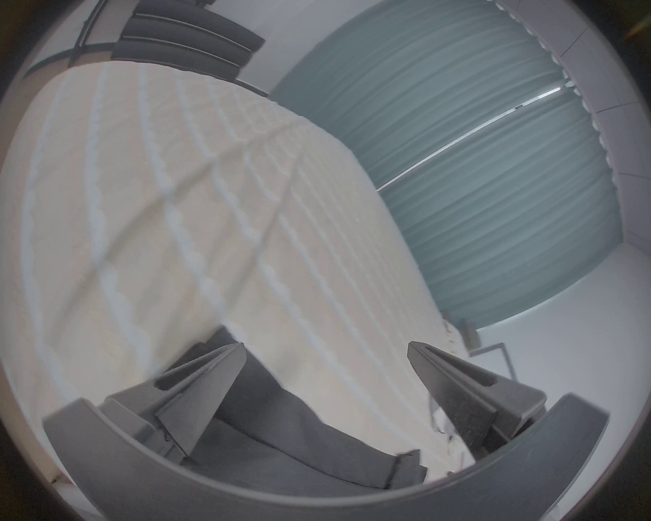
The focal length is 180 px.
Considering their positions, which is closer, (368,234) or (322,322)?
(322,322)

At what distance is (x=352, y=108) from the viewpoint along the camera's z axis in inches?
49.49

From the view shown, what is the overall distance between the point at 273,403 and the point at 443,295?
1.815 metres

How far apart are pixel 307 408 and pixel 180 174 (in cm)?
29.9

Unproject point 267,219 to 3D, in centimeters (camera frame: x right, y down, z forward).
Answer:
(-8.0, -5.8, 23.6)

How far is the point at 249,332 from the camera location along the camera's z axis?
15.9 cm

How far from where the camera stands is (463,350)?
1.086 meters

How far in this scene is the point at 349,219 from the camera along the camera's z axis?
0.472m

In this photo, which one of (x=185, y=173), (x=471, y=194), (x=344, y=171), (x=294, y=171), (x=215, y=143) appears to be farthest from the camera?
(x=471, y=194)

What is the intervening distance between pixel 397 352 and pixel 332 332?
249 millimetres

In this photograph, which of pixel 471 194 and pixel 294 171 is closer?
pixel 294 171

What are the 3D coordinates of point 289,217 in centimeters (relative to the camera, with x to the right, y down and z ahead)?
(-5.7, -7.1, 28.1)

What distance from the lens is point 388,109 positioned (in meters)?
1.142

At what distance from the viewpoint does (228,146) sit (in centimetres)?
23.0

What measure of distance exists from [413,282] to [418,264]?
0.827 meters

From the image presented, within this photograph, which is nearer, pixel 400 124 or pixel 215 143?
pixel 215 143

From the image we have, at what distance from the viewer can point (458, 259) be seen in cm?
132.4

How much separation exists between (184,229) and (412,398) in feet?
1.910

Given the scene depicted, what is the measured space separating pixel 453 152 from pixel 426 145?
0.227 metres

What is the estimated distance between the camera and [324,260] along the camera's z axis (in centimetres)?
30.6

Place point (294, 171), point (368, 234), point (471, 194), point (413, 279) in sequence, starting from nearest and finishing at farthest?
point (294, 171) < point (368, 234) < point (413, 279) < point (471, 194)

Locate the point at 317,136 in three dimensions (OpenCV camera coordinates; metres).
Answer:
(-0.027, -0.507, 0.631)

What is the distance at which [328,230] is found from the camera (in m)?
0.361
